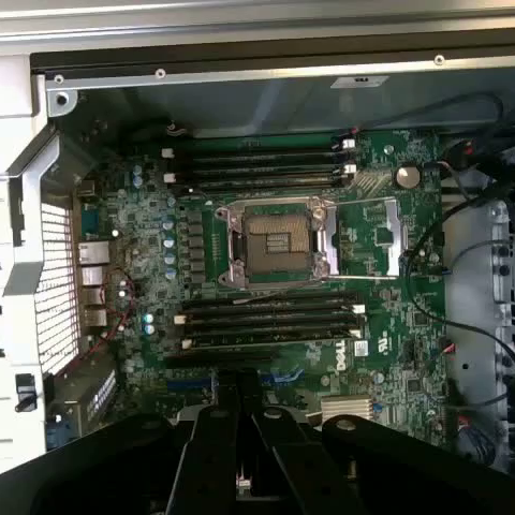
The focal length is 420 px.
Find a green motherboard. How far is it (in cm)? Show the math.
Position in the image: (172, 246)
Endpoints: (104, 295), (405, 287)
Apparent span = sqrt((405 - 104)^2 + (295 - 287)^2) = 301 px
True span ≈ 25.9 cm
Depth = focal length * true span / apparent span = 420 * 25.9 / 301 = 36.1 cm
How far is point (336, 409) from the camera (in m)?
0.36
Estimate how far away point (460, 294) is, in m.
0.38
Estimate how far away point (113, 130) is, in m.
0.31
